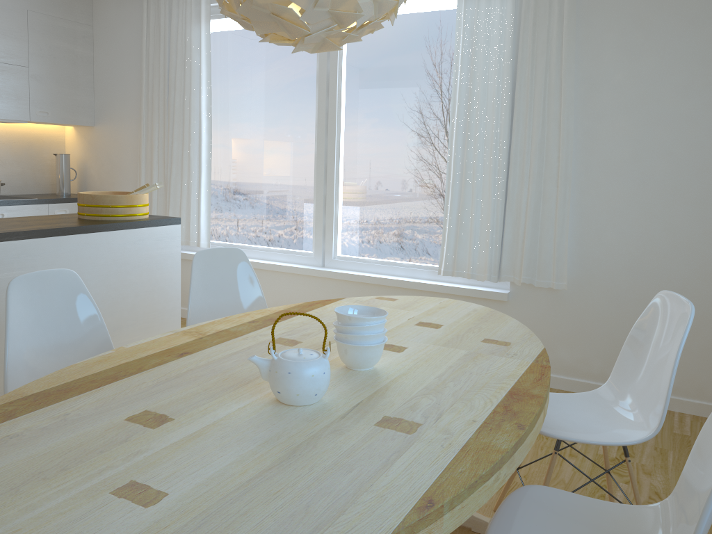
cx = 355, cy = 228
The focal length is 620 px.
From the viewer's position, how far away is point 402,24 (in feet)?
13.3

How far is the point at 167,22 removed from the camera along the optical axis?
4.80 metres

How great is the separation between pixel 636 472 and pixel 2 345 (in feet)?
9.23

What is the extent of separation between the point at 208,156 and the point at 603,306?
3.00 meters

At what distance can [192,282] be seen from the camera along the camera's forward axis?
2.63 meters

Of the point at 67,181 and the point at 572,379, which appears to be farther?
the point at 67,181

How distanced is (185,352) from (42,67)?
159 inches

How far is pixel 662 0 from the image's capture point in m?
3.24

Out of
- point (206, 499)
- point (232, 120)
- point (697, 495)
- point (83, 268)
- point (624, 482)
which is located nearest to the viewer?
point (206, 499)

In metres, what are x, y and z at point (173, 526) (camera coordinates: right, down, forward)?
(-0.28, 0.46, 0.95)

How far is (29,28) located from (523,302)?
4.21m

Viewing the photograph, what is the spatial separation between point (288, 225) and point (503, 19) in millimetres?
2071

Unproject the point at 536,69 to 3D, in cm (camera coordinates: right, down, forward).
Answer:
(103, -90, 351)

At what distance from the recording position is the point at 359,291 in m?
4.24

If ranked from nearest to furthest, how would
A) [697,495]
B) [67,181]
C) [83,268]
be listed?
1. [697,495]
2. [83,268]
3. [67,181]

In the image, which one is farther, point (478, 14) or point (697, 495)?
point (478, 14)

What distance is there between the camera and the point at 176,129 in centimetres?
479

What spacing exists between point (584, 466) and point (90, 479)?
89.3 inches

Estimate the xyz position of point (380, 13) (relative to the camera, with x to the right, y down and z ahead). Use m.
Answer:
(0.06, -0.55, 1.58)

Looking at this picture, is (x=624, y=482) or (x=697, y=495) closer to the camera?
(x=697, y=495)

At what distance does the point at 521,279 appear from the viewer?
3.60 metres

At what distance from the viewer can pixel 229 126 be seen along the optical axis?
15.7ft

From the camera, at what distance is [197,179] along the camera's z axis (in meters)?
4.79
